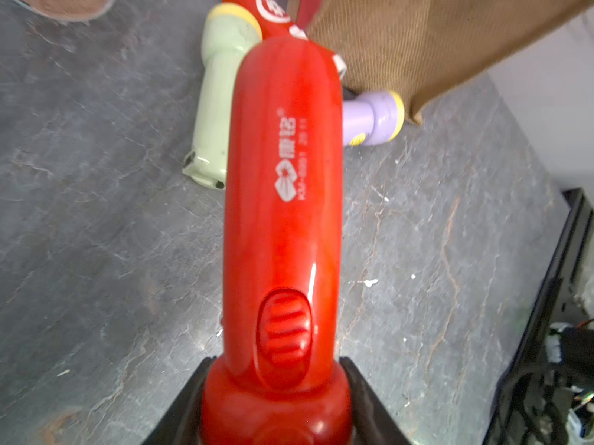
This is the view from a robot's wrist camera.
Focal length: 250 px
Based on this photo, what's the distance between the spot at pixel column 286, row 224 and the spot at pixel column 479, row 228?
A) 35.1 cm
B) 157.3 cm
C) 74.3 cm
A
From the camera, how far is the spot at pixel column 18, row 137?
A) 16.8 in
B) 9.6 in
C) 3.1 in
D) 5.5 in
D
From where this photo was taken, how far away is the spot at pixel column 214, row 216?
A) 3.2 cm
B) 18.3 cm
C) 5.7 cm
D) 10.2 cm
B
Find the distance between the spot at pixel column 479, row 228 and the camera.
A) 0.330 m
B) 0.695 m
A
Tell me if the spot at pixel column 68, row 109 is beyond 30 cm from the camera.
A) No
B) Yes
A
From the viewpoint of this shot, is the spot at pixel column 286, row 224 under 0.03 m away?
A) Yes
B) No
B
